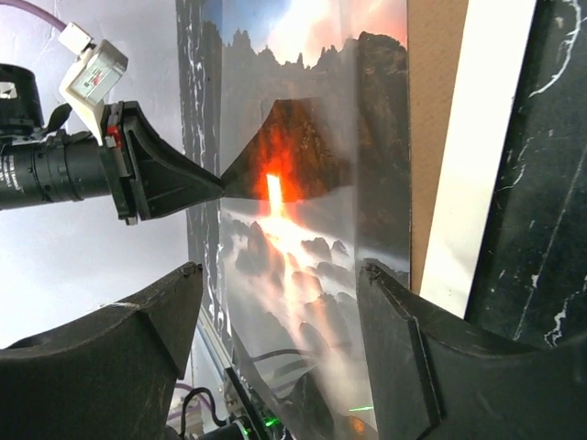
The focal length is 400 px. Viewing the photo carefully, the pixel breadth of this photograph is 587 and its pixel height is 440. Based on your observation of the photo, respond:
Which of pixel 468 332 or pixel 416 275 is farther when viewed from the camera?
pixel 416 275

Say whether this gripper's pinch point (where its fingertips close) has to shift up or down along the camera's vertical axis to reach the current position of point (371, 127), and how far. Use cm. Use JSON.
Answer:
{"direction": "up", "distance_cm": 6.5}

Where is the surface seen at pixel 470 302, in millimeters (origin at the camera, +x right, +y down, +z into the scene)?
(73, 34, 162)

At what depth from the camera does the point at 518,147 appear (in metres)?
0.136

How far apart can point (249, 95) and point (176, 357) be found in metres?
0.258

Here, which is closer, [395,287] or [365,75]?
[395,287]

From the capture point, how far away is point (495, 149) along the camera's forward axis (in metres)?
0.140

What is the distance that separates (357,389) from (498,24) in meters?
0.205

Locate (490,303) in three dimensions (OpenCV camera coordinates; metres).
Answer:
(0.077, 0.033, 0.154)

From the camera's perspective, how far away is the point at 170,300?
0.111 m

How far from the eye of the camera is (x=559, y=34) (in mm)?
119

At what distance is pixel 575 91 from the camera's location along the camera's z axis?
11.8 centimetres

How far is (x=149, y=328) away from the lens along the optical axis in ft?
0.314

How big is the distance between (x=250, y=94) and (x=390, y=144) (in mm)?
174

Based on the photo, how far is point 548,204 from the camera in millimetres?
129

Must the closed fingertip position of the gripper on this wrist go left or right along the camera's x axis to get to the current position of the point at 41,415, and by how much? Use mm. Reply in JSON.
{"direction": "left", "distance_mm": 30}

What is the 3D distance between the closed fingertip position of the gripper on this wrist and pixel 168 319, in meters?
0.050

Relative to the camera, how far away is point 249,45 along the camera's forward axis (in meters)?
0.316

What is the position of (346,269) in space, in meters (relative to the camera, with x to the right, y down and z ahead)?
(0.031, 0.029, 0.235)

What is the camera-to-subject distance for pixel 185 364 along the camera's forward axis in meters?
0.128

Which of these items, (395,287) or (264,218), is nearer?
(395,287)

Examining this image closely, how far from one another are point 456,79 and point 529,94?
29 millimetres

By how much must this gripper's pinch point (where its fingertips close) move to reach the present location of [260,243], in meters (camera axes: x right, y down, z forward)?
(-0.023, 0.002, 0.204)

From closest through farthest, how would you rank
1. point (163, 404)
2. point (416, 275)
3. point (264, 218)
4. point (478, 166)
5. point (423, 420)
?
point (423, 420) < point (163, 404) < point (478, 166) < point (416, 275) < point (264, 218)

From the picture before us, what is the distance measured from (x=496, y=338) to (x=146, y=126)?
34.0cm

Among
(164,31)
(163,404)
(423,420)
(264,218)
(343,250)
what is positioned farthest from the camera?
(164,31)

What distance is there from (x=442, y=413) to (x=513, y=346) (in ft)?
0.059
